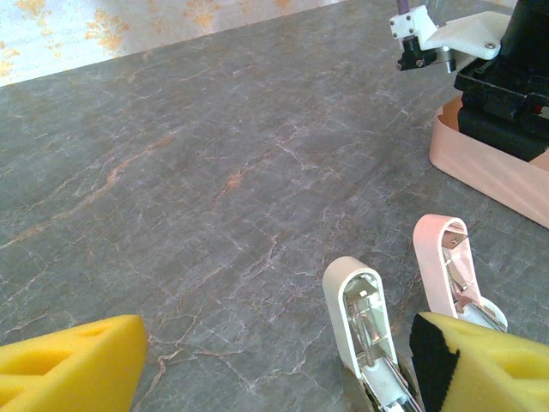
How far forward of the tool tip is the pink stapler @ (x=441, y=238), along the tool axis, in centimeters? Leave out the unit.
6.7
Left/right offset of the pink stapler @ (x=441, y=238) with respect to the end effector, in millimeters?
right: 78
